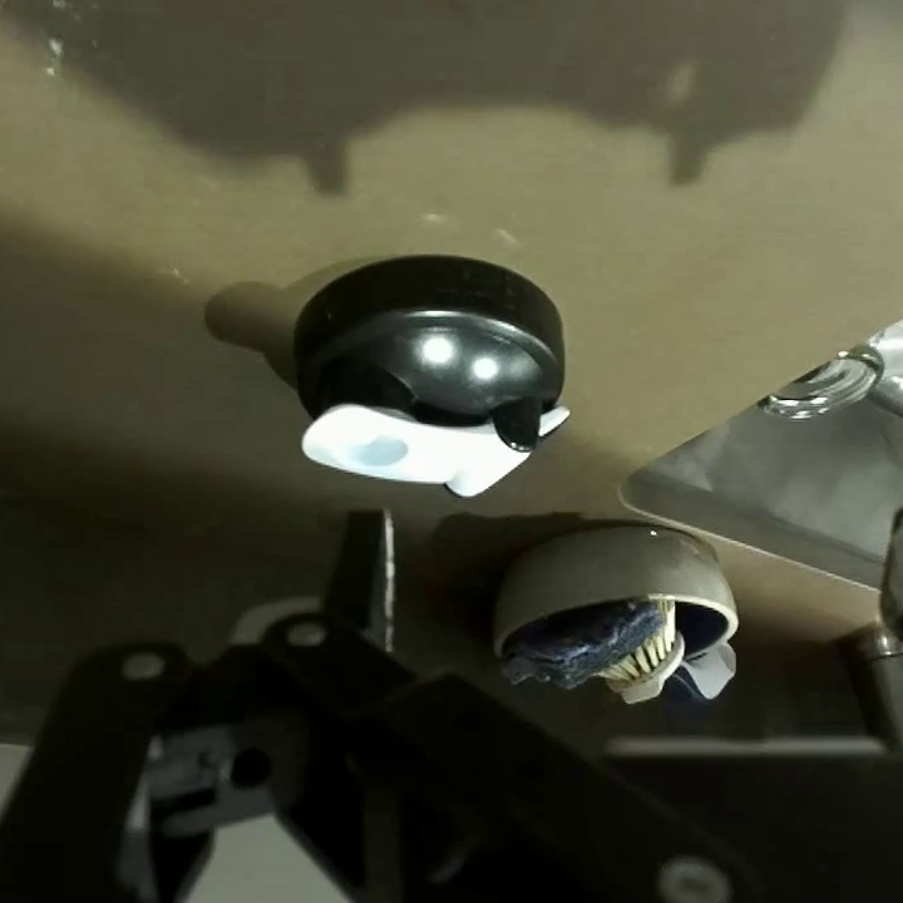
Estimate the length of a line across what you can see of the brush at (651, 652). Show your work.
True size ≈ 4.9 cm
Edges: (621, 694), (675, 620)
Size in the image = √((675 - 621)² + (694 - 620)²) = 92 px
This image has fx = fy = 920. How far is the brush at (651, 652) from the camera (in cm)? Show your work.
Distance = focal length · true size / size in the image = 920 · 4.9 / 92 = 49.0 cm
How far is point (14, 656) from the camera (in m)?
0.389
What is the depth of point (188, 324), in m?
0.312
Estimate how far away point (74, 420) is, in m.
0.361
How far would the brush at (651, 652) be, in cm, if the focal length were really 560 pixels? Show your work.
Distance = focal length · true size / size in the image = 560 · 4.9 / 92 = 29.8 cm
